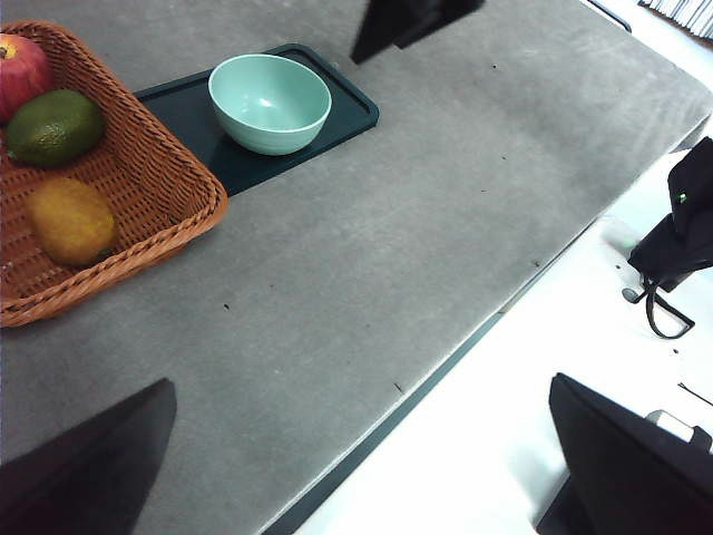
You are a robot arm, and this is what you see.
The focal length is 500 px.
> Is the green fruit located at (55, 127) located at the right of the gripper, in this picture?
No.
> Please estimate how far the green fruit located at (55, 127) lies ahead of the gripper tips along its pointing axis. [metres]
0.325 m.
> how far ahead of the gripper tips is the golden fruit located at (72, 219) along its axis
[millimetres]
255 mm.
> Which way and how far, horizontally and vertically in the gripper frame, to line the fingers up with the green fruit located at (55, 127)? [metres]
Left 0.255 m and up 0.033 m.
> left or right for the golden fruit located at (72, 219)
Left.
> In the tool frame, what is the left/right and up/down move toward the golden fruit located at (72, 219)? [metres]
Left 0.214 m and down 0.025 m.
